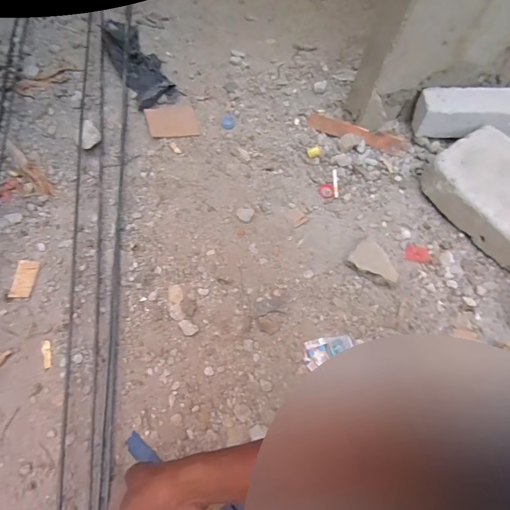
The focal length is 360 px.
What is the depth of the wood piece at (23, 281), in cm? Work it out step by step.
Opposite edges: (30, 260), (18, 298)
Physical size: about 6.9 cm
Apparent size = sqrt((30 - 18)^2 + (298 - 260)^2) = 40 px
Distance from the camera = focal length * physical size / apparent size = 360 * 6.9 / 40 = 62.1 cm
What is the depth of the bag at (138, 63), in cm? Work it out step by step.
Opposite edges: (104, 20), (153, 106)
Physical size: about 24.8 cm
Apparent size = sqrt((153 - 104)^2 + (106 - 20)^2) = 99 px
Distance from the camera = focal length * physical size / apparent size = 360 * 24.8 / 99 = 90.2 cm
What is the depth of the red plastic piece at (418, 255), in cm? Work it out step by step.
Opposite edges: (404, 251), (431, 257)
Physical size: about 5.4 cm
Apparent size = sqrt((431 - 404)^2 + (257 - 251)^2) = 28 px
Distance from the camera = focal length * physical size / apparent size = 360 * 5.4 / 28 = 69.4 cm
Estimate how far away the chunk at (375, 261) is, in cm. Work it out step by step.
Opposite edges: (354, 248), (398, 280)
Physical size: about 9.9 cm
Apparent size = sqrt((398 - 354)^2 + (280 - 248)^2) = 54 px
Distance from the camera = focal length * physical size / apparent size = 360 * 9.9 / 54 = 66.0 cm
